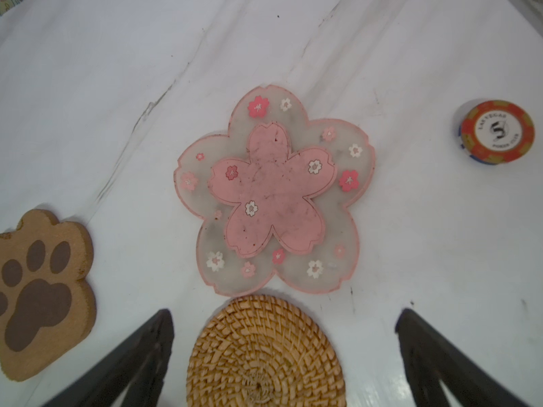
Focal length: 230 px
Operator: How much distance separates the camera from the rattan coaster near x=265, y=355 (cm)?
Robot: around 16 cm
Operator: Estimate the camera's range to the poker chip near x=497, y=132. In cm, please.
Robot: around 14 cm
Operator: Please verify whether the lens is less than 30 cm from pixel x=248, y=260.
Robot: yes
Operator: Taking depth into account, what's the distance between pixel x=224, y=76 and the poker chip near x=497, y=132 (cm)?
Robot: around 21 cm
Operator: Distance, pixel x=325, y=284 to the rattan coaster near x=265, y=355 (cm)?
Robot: around 6 cm
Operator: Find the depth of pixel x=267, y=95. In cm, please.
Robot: around 19 cm
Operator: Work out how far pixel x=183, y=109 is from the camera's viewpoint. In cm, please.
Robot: around 20 cm
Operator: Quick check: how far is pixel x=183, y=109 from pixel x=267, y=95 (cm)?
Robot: around 8 cm
